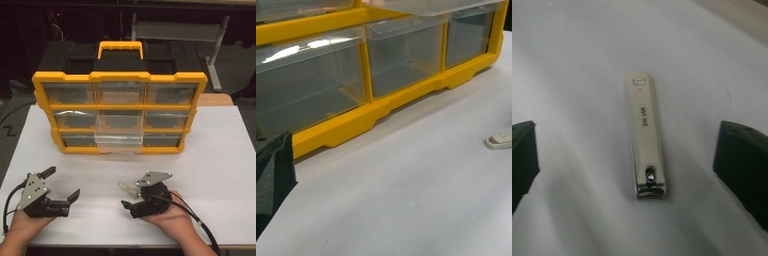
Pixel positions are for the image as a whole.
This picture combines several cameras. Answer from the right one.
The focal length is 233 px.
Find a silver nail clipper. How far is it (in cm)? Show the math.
Position in the image: (644, 141)
Edges: (630, 136), (660, 133)
Size in pixels = sqrt((660 - 630)**2 + (136 - 133)**2) = 30 px
Actual size ~ 1.5 cm
Depth = focal length * actual size / size in pixels = 233 * 1.5 / 30 = 11.7 cm
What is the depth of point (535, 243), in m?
0.097
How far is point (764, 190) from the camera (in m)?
0.068
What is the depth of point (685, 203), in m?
0.102
